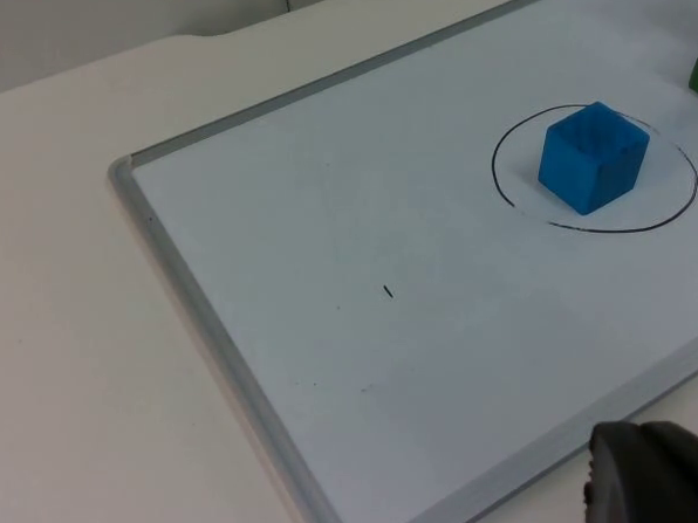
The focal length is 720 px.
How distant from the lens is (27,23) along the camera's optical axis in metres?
0.662

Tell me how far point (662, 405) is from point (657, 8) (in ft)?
1.446

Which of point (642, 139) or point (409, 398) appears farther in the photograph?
point (642, 139)

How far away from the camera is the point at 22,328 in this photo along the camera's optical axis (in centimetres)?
48.9

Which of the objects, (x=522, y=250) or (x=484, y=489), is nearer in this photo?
(x=484, y=489)

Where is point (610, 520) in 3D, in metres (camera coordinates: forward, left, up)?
(0.105, -0.038, -0.038)

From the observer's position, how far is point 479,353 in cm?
44.8

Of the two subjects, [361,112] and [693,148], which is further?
[361,112]

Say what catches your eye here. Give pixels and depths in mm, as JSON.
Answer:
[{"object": "blue cube", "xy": [593, 157], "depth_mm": 483}]

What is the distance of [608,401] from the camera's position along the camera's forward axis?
1.380 ft

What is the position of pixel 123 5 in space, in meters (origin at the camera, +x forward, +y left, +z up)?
(0.695, 0.213, 0.243)

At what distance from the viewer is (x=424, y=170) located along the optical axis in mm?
566

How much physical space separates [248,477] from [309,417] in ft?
0.162

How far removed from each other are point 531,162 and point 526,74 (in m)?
0.117

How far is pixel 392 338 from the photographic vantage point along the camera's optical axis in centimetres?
46.0

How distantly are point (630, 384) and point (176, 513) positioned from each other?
27.2 centimetres

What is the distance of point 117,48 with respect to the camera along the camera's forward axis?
720 mm

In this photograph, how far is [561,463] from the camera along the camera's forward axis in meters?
0.398
